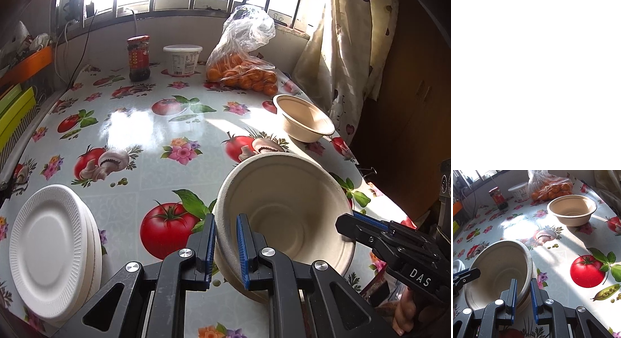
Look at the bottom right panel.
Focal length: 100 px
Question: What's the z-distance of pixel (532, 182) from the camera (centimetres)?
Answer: ~39.9 cm

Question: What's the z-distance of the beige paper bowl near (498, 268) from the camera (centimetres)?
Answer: ~19.2 cm

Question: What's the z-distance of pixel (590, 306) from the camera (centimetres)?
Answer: ~13.3 cm

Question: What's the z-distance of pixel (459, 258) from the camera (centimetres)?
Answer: ~36.5 cm

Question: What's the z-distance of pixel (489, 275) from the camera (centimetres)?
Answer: ~18.3 cm

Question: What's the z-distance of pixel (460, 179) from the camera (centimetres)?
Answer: ~52.0 cm

